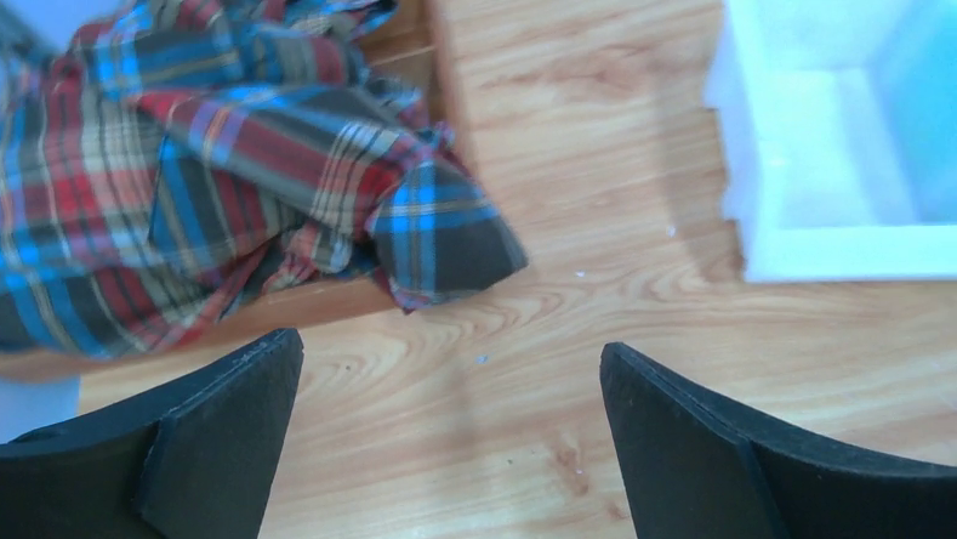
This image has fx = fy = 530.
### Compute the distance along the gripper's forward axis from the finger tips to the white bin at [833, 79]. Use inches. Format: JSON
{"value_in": 10.1}

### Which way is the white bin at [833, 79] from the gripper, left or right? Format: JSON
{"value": "right"}

